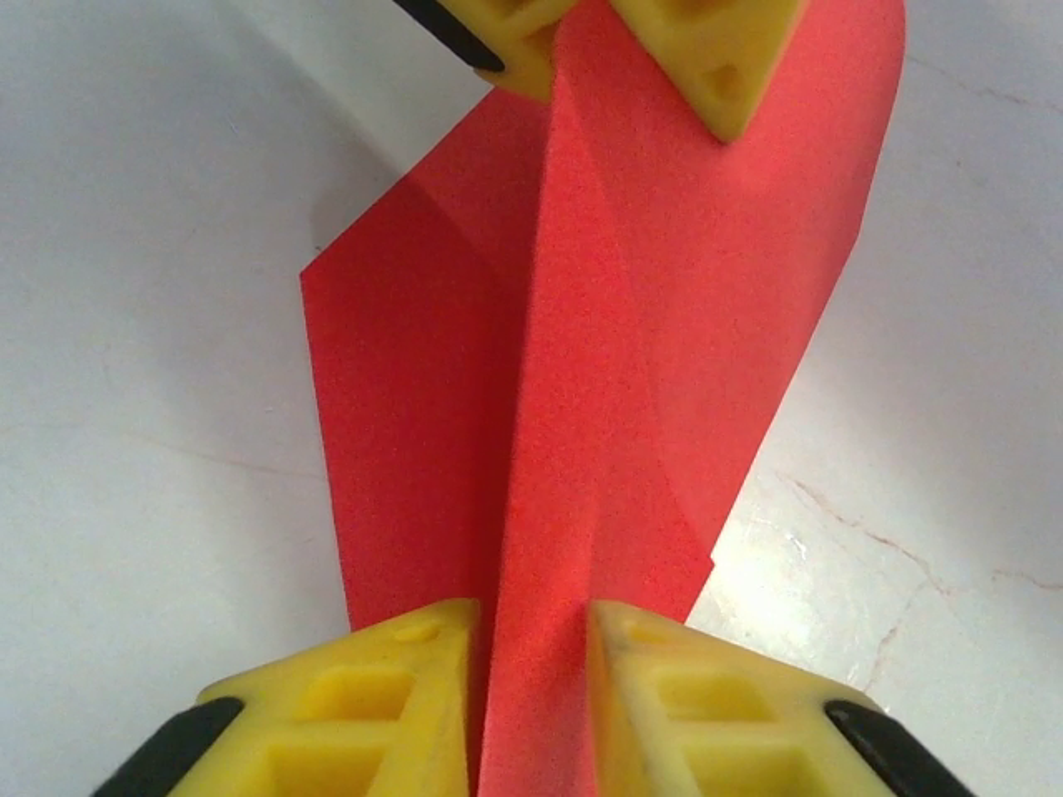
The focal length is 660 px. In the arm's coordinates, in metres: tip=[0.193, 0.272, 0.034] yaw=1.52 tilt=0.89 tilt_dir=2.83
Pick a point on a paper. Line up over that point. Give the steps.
Paper: pixel (665, 332)
Going straight down, the gripper lands at: (537, 631)
Gap right in the image ≈ 0.021 m
Gap up in the image ≈ 0.048 m
Image right, in the arm's axes = (cos(yaw), sin(yaw)) = (cos(1.52), sin(1.52)) = (0.051, 0.999)
Image up, in the arm's axes = (-sin(yaw), cos(yaw)) = (-0.999, 0.051)
Move = gap right · image right + gap up · image up = 0.021 · (0.051, 0.999) + 0.048 · (-0.999, 0.051) = (-0.047, 0.023) m
New position = tip + move = (0.193, 0.272) + (-0.047, 0.023) = (0.146, 0.295) m
Length of the move = √((-0.047)² + 0.023²) = 0.052 m
Lined up before the move (within 0.02 m)? 0.052 ≥ 0.02, so no
